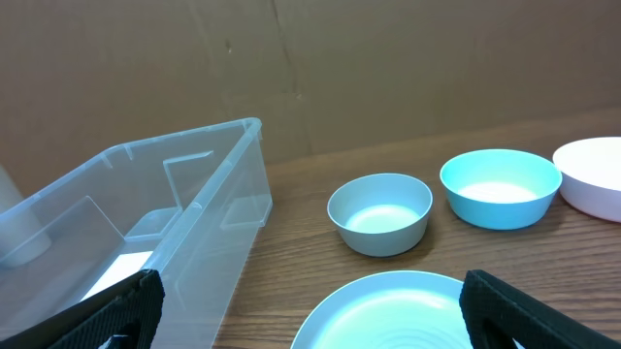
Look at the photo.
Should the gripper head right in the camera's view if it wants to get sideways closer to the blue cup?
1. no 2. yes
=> 2. yes
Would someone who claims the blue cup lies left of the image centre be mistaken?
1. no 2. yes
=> 2. yes
